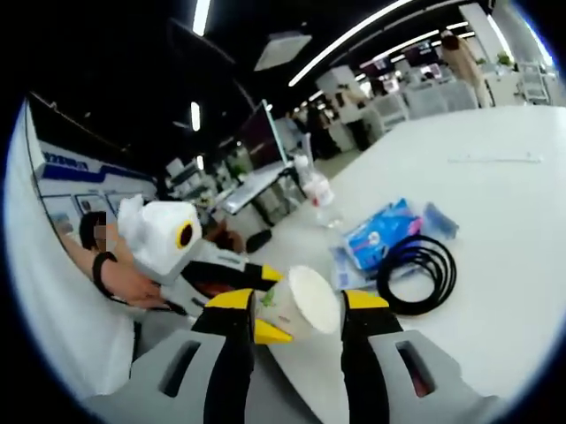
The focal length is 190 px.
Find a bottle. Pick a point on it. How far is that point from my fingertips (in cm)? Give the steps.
Where the fingertips would meet: pixel (307, 284), depth ≈ 12.8 cm
Bottle: pixel (315, 185), depth ≈ 39.2 cm
Ahead = object depth - fingertip depth = 39.2 - 12.8 = 26.4 cm
Right of the fingertips ≈ 3.9 cm
Down from the fingertips ≈ -10.3 cm
Straight-line distance = √(ahead² + right² + down²) = √(26.4² + 3.9² + (-10.3)²) = 28.6 cm
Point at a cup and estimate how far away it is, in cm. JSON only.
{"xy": [302, 305], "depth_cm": 14.1}
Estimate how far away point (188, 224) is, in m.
0.151
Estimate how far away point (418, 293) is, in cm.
17.7
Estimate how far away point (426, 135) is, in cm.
57.3
